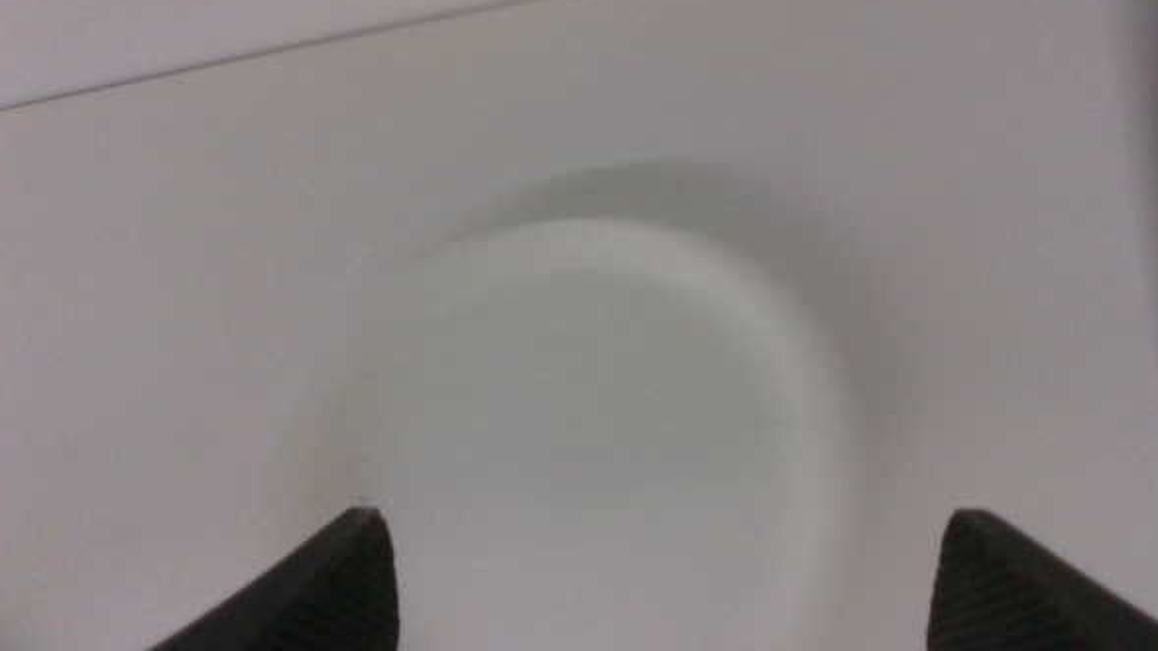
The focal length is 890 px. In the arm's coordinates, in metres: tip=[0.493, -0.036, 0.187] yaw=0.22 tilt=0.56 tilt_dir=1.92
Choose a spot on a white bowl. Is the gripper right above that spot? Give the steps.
White bowl: pixel (596, 443)
Spot straight below the gripper: (676, 554)
Gap right in the image ≈ -0.027 m
Gap up in the image ≈ 0.037 m
Image right, in the arm's axes = (cos(yaw), sin(yaw)) = (cos(0.22), sin(0.22)) = (0.976, 0.218)
Image up, in the arm's axes = (-sin(yaw), cos(yaw)) = (-0.218, 0.976)
Move = gap right * image right + gap up * image up = -0.027 * (0.976, 0.218) + 0.037 * (-0.218, 0.976) = (-0.034, 0.030) m
Goal = tip + move = (0.493, -0.036) + (-0.034, 0.030) = (0.459, -0.006) m
Distance to move = sqrt((-0.034)^2 + 0.030^2) = 0.045 m
Lined up (within 0.02 m)? 0.045 >= 0.02, so no
